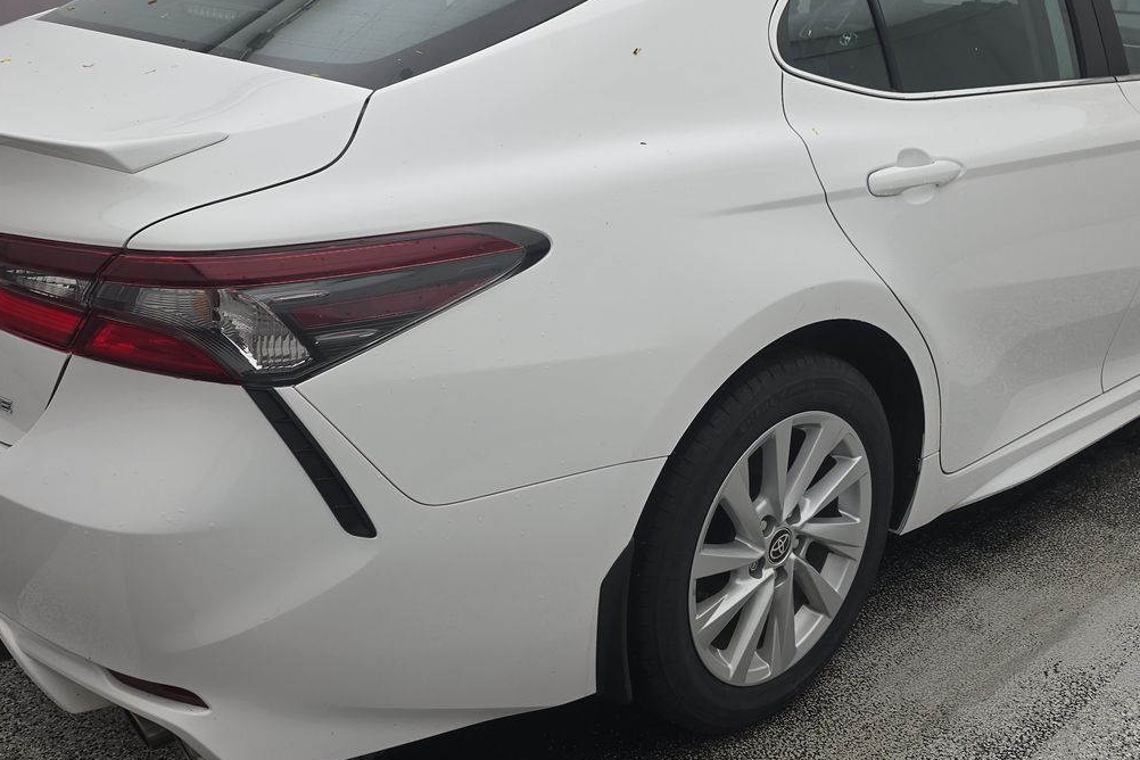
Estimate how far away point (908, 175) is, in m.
1.904
